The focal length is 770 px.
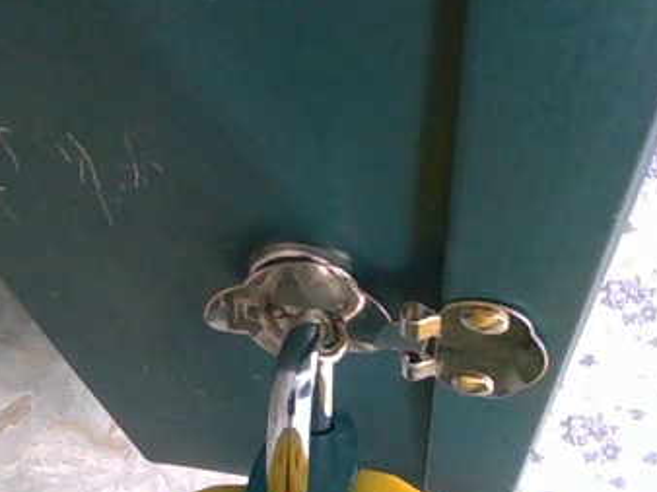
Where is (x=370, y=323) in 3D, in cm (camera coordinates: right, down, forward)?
(0.4, 0.9, 8.5)

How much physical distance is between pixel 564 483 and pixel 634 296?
0.163 metres

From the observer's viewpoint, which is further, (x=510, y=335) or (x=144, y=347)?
(x=144, y=347)

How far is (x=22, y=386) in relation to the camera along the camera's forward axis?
160mm

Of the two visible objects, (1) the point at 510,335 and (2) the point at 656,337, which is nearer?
(1) the point at 510,335

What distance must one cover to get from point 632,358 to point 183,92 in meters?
0.634

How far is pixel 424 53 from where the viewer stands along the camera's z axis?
0.058 meters

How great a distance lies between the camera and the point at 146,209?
0.084 meters

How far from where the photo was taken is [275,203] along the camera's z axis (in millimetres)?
77

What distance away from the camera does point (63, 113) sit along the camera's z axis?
7.4 centimetres

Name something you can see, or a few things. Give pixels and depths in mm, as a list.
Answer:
- small blue padlock (304, 491): 78 mm
- hasp (300, 296): 82 mm
- dark teal box (224, 67): 64 mm

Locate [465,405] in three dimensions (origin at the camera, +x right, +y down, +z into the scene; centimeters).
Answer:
(1.8, 2.1, 10.3)

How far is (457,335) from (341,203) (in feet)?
0.066

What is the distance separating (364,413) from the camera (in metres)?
0.117

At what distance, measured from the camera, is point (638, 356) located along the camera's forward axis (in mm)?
636

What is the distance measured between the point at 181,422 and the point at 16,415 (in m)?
0.044

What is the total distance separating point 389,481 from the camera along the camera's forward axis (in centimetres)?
8.8
